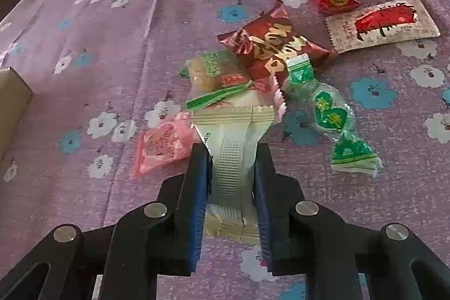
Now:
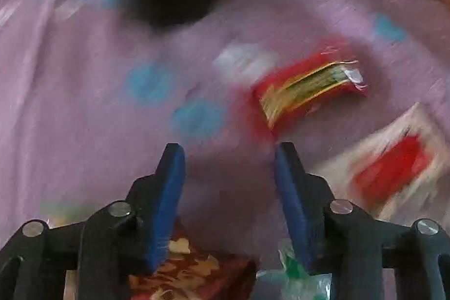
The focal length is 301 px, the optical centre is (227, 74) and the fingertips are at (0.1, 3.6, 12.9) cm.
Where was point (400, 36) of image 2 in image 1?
out of view
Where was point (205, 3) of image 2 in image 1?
out of view
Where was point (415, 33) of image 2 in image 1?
out of view
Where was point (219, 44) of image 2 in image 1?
out of view
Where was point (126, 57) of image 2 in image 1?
[217, 4]
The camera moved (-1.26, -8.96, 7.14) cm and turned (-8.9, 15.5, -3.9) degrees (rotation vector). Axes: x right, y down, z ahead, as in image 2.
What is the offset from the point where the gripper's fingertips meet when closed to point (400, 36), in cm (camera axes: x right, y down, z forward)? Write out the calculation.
Match in image 1: out of view, so can't triangulate
Estimated depth: about 13.7 cm
Right of the camera: about 9.0 cm
Down from the camera: about -2.0 cm
Offset = (right, down, depth) - fingertips = (9.0, -2.0, 13.7) - (0.1, 3.6, 12.9) = (8.9, -5.6, 0.8) cm
Between the fingers? no
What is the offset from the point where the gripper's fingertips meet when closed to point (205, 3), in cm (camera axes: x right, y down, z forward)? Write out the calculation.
Match in image 1: out of view, so can't triangulate
Estimated depth: about 16.0 cm
Right of the camera = (x - centre x) * depth / focal length = (205 - 227) * 16.0 / 301 = -1.2 cm
Down from the camera = (y - centre y) * depth / focal length = (3 - 74) * 16.0 / 301 = -3.8 cm
Offset = (right, down, depth) - fingertips = (-1.2, -3.8, 16.0) - (0.1, 3.6, 12.9) = (-1.3, -7.4, 3.1) cm
Between the fingers? no
